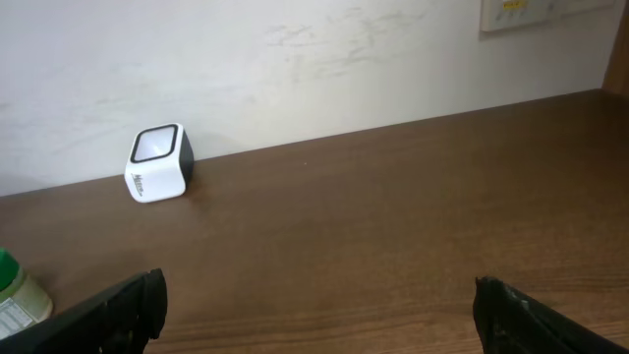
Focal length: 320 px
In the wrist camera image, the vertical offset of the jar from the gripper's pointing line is seventeen centimetres down.
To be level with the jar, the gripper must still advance sixteen centimetres.
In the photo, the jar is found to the left of the gripper.
